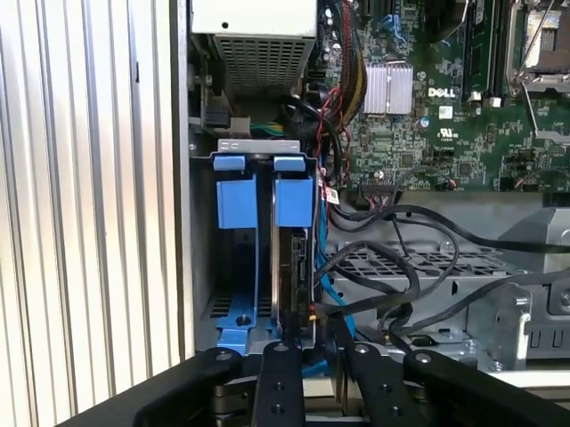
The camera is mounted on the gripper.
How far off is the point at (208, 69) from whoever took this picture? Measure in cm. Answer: Roughly 20.6 centimetres.
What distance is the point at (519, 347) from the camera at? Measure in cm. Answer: Roughly 21.1 centimetres.
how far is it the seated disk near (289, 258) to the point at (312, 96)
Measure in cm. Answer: Roughly 16.9 centimetres.
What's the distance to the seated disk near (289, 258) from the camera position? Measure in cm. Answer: Roughly 20.4 centimetres.
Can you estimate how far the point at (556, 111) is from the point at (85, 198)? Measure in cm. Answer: Roughly 46.1 centimetres.
